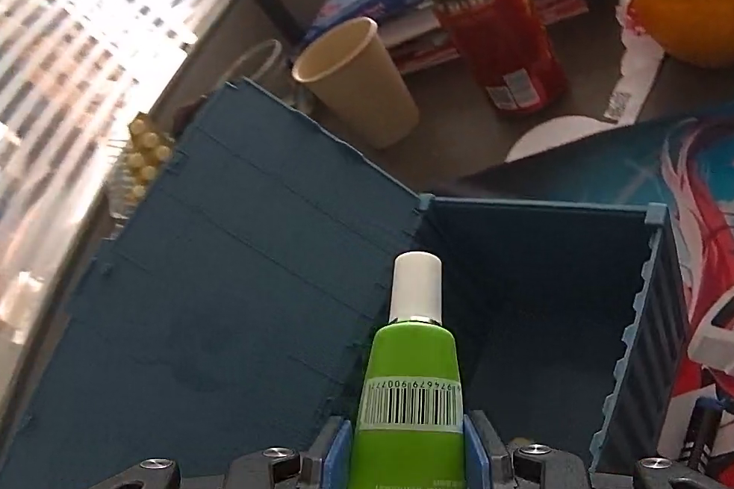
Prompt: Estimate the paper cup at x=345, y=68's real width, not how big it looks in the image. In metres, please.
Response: The paper cup at x=345, y=68: about 0.062 m.

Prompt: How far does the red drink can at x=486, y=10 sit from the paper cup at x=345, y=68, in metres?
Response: It's about 0.118 m.

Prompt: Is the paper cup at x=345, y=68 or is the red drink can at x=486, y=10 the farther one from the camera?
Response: The paper cup is more distant.

